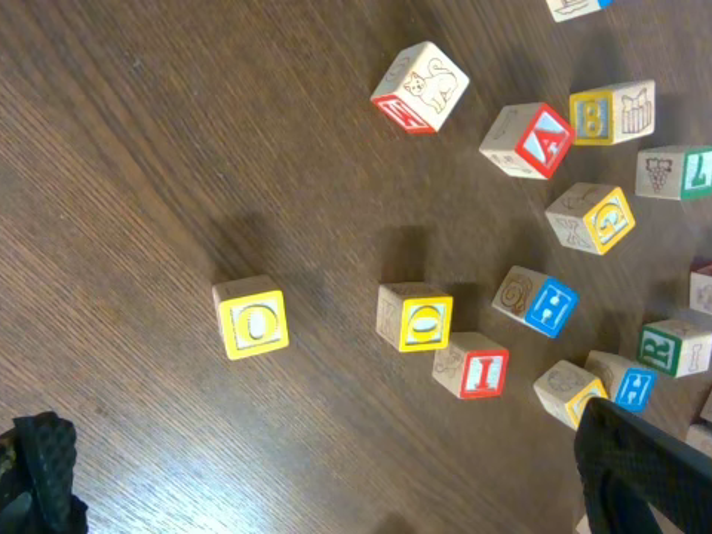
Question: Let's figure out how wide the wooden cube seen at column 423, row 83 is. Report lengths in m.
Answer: about 0.036 metres

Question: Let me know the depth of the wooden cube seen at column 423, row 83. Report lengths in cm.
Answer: about 22.8 centimetres

